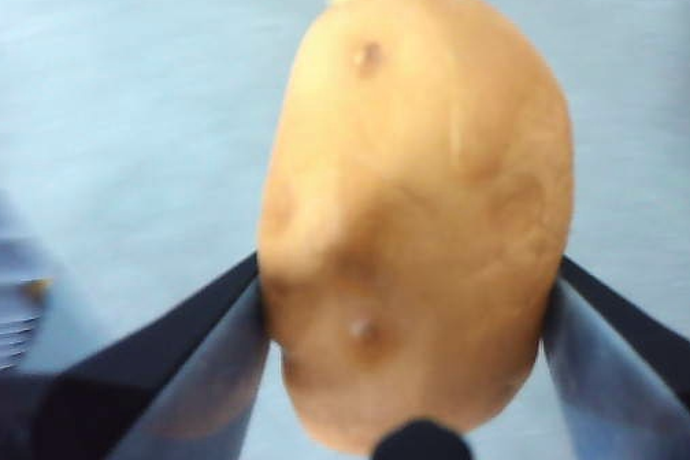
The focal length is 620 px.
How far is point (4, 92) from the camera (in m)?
0.512
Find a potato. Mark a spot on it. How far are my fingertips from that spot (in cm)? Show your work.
Where the fingertips would meet: pixel (419, 290), depth ≈ 12.3 cm
Potato: pixel (418, 212), depth ≈ 9.1 cm
Forward = object depth - fingertip depth = 9.1 - 12.3 = -3.2 cm
Right of the fingertips ≈ 0.0 cm
Down from the fingertips ≈ -1.9 cm
Total distance = √(forward² + right² + down²) = √((-3.2)² + 0.0² + (-1.9)²) = 3.7 cm
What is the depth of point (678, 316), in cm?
26.1
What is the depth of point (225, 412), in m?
0.099
